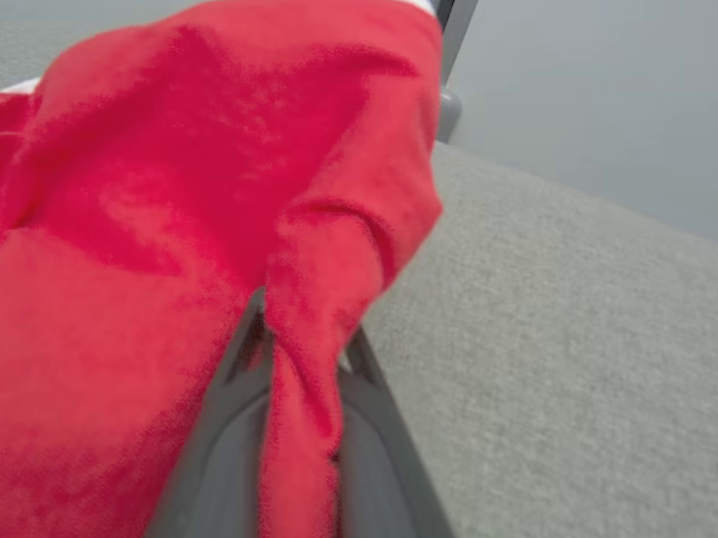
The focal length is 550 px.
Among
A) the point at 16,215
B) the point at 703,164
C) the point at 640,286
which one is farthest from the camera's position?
the point at 703,164

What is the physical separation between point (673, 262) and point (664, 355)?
61 mm

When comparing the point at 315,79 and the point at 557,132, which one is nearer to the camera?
the point at 315,79

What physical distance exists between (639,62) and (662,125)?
2.34 inches

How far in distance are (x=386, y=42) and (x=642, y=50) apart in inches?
16.61

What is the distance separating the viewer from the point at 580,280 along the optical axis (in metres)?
0.195

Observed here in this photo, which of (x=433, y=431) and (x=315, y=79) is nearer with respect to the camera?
(x=315, y=79)

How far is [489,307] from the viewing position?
17.3cm

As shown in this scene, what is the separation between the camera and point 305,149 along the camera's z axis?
110mm

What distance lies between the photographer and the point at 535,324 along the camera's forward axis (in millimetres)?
173

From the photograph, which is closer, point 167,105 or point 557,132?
point 167,105

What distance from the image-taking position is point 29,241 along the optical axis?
120 mm

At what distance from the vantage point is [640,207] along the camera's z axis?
53.0 centimetres

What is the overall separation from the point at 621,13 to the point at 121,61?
43.2cm

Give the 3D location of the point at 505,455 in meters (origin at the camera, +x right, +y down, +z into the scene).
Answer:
(0.036, 0.046, 0.138)

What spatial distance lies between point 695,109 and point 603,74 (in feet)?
0.253

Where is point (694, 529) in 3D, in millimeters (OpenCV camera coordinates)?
(82, 64, 138)

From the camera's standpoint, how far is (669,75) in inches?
17.63

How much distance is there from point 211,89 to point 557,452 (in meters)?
0.121

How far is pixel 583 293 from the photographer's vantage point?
190 mm

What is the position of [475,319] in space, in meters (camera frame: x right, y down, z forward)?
(0.035, 0.015, 0.168)

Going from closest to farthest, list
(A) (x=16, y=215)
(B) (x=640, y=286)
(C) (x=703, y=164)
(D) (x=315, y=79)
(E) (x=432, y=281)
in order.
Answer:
(D) (x=315, y=79) → (A) (x=16, y=215) → (E) (x=432, y=281) → (B) (x=640, y=286) → (C) (x=703, y=164)

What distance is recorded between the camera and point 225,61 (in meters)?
0.104
